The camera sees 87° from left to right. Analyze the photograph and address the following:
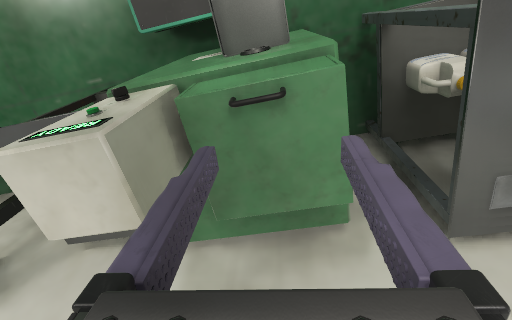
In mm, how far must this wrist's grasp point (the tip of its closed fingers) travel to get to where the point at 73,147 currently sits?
362

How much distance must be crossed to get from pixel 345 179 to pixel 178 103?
397mm

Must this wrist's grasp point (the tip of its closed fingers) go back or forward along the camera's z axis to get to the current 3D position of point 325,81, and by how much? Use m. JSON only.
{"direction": "forward", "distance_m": 0.348}

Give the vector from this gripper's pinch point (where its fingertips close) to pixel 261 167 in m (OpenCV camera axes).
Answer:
(-0.001, 0.021, 0.442)

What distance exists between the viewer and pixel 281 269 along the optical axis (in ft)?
2.702

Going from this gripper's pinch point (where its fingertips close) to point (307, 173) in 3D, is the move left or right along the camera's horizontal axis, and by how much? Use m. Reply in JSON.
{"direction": "right", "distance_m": 0.103}

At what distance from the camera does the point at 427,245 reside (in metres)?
0.079

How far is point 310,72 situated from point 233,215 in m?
0.381

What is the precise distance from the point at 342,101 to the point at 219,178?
0.315 m

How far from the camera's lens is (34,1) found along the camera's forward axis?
4.346 feet

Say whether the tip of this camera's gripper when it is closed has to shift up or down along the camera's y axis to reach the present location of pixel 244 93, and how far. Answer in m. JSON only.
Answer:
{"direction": "up", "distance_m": 0.127}

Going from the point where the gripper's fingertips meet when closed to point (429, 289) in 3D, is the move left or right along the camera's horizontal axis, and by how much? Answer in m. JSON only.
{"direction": "right", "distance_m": 0.023}

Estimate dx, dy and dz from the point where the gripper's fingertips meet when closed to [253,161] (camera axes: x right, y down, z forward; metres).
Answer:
(-0.019, 0.007, 0.436)

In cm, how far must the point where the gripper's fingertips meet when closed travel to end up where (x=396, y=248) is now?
9.4

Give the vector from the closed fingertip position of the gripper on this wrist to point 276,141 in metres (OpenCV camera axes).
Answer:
(0.031, -0.035, 0.411)

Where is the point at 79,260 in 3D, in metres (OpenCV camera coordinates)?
(-0.695, 0.396, 1.068)

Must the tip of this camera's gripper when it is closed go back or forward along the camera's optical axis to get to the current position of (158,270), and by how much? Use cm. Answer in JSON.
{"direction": "back", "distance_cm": 8.0}

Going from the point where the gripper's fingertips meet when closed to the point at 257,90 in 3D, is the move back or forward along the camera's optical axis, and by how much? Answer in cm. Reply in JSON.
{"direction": "forward", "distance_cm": 36.4}

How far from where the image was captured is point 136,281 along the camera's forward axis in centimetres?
8.0

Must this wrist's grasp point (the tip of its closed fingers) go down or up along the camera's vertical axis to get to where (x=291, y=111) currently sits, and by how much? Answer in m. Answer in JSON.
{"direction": "up", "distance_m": 0.094}
